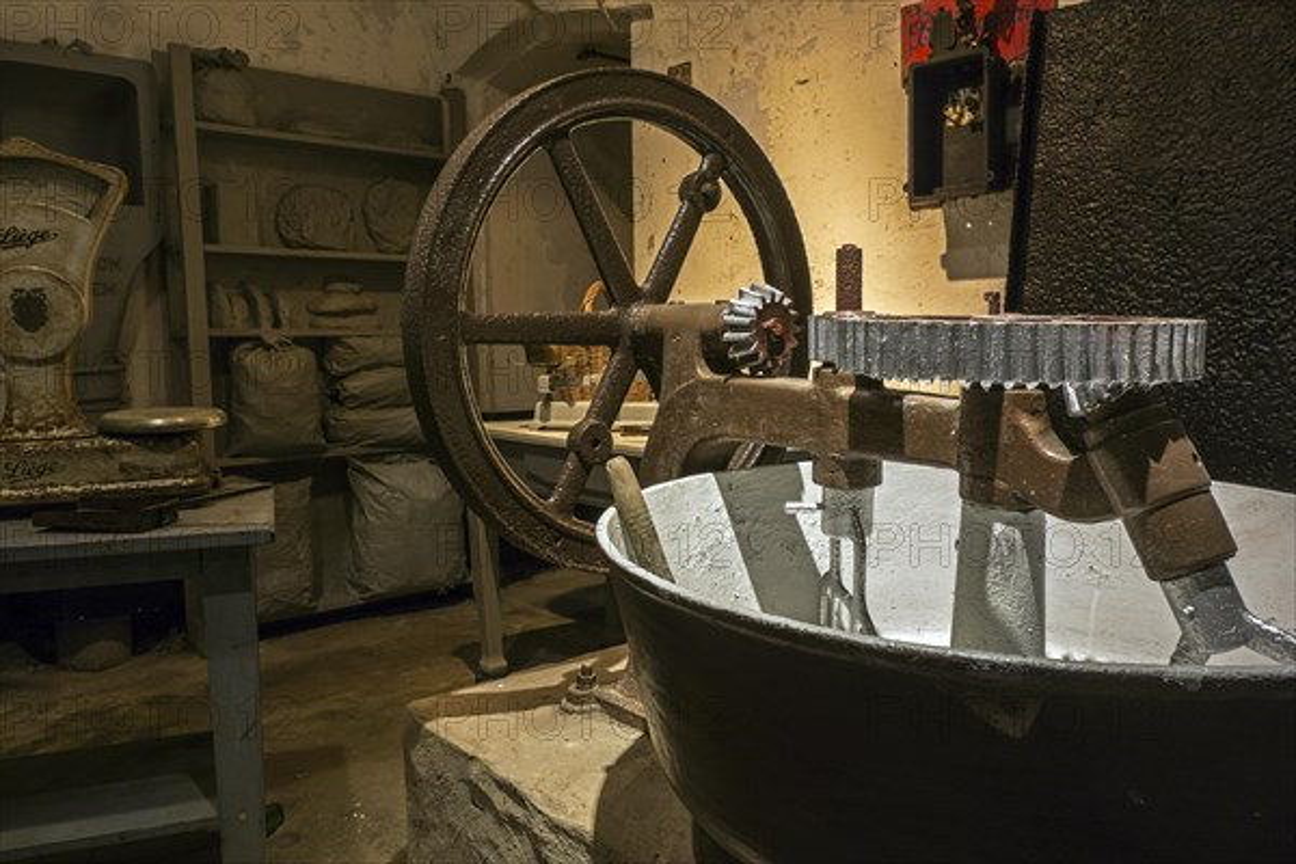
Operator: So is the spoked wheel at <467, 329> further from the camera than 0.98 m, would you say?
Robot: yep
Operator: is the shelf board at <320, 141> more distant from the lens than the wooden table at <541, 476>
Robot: yep
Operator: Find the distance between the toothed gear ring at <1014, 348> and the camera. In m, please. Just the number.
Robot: 1.35
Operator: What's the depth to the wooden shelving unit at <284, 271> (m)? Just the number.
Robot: 4.46
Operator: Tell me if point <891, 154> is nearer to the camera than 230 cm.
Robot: nope
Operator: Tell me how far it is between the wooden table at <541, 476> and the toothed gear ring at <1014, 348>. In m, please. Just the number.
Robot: 2.10
